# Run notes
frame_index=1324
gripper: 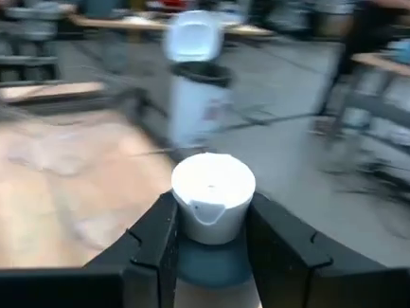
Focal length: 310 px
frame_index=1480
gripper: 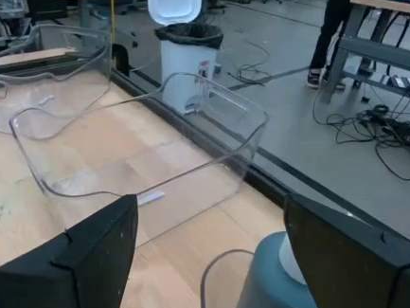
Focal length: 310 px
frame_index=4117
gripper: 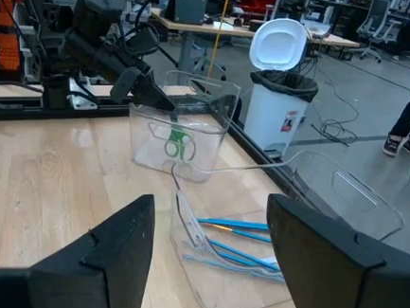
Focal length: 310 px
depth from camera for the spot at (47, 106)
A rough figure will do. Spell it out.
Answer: Sixty-two centimetres.
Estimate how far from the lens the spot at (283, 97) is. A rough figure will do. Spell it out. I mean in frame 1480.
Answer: Two hundred seventy-one centimetres.
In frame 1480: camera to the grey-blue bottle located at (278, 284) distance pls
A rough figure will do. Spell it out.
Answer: Fifteen centimetres.
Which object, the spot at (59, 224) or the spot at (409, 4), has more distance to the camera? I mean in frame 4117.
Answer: The spot at (409, 4).
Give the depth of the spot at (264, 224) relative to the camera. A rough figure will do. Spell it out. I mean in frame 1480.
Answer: Thirty-seven centimetres.
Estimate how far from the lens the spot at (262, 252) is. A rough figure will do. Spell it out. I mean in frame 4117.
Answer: Forty-three centimetres.
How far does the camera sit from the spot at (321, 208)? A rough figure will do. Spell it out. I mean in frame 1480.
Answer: Nine centimetres.
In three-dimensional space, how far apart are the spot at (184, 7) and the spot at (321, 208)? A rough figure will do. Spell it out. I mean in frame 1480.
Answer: Two hundred thirty-three centimetres.
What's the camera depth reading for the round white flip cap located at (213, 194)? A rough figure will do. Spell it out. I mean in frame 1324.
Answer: Ten centimetres.
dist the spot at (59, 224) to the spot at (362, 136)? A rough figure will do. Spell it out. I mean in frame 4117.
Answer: Three hundred sixteen centimetres.
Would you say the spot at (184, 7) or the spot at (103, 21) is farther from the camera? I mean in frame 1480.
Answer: The spot at (103, 21).
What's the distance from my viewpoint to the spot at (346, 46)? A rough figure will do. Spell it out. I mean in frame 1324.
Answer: Two hundred fifty-six centimetres.
